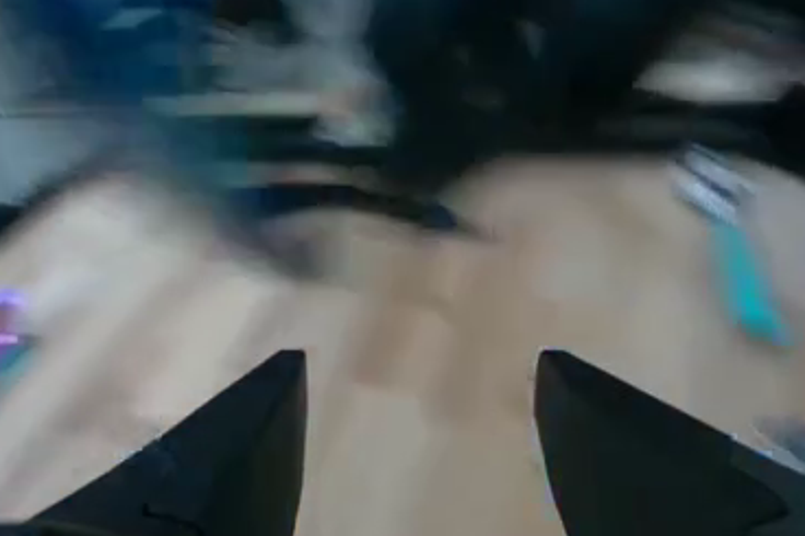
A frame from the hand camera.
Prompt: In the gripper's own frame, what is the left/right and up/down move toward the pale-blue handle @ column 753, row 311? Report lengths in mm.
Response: The gripper should go 210 mm to the right and 109 mm down.

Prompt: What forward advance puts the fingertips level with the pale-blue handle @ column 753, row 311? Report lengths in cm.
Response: Roughly 26.5 cm ahead of the tips.

